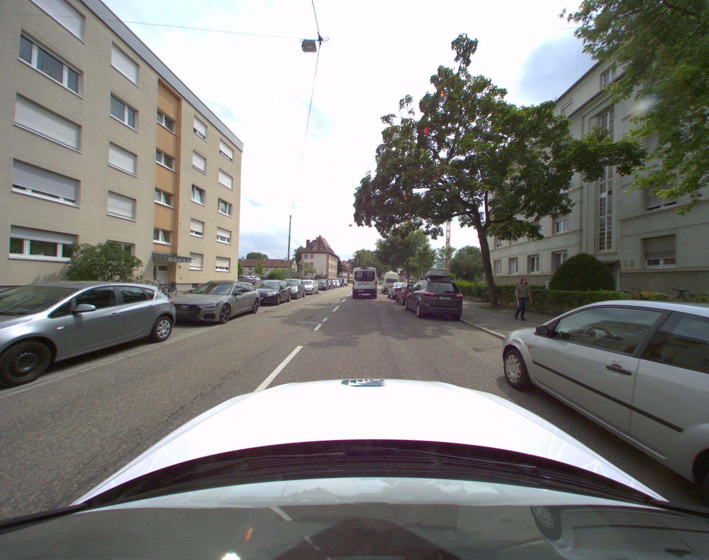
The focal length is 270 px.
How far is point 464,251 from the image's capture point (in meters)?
64.7

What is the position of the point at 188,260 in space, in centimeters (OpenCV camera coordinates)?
(-1275, -128, 1982)

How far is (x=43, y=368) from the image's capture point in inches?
164

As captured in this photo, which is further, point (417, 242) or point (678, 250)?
point (417, 242)

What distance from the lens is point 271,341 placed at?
649cm

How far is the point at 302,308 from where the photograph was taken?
1447 cm

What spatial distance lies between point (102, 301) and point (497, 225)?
21.7 meters

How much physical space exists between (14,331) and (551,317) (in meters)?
7.44

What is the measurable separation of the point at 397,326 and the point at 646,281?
15.5 meters

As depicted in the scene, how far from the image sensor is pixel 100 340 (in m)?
5.11

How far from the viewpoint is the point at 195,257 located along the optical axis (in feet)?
73.3

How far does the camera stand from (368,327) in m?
8.33

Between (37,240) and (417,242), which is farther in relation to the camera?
(417,242)

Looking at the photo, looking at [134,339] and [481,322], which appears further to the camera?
[481,322]

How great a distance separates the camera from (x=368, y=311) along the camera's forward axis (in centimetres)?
1273

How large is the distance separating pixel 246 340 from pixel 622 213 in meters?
21.4

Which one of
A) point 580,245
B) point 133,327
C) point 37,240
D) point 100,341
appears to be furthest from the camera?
point 580,245

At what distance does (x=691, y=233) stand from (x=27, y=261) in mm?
30155

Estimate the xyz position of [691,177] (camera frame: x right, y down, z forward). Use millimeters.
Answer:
(7242, -2164, 5789)

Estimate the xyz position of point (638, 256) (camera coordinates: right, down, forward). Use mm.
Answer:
(15649, -1238, 14877)

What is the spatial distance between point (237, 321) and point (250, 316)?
1820 mm

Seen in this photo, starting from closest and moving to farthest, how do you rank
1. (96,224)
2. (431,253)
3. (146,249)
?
1. (96,224)
2. (146,249)
3. (431,253)

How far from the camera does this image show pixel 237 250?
2856cm
